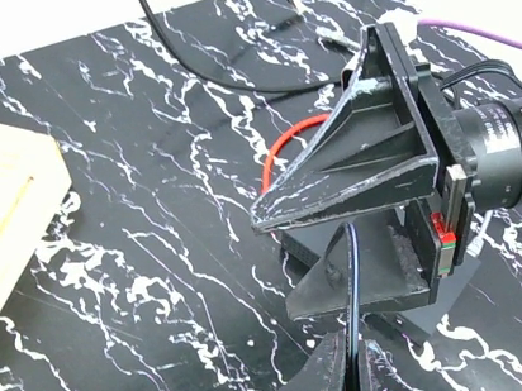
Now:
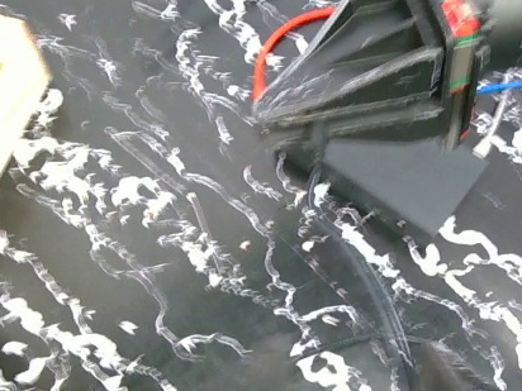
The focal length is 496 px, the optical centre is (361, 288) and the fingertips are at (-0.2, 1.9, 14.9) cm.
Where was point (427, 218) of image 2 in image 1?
[424, 315]
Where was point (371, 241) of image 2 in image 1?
[372, 337]
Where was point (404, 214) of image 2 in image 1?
[403, 312]
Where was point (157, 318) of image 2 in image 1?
out of view
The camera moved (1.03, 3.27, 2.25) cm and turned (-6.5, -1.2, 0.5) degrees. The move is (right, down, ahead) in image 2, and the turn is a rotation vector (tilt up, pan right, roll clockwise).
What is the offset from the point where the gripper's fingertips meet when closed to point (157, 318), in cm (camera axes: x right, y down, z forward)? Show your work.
Same point in image 1: out of view, so can't triangulate
Estimated depth ≈ 34.4 cm
Right of the camera = (x − centre x) × depth / focal length = (157 − 361) × 34.4 / 496 = -14.1 cm
Down from the camera = (y − centre y) × depth / focal length = (318 − 288) × 34.4 / 496 = 2.1 cm
From the fingertips = (right, down, depth) − fingertips = (-14.1, 2.1, 34.4) − (-0.2, 1.9, 14.9) = (-13.9, 0.2, 19.5) cm
Between the fingers? no
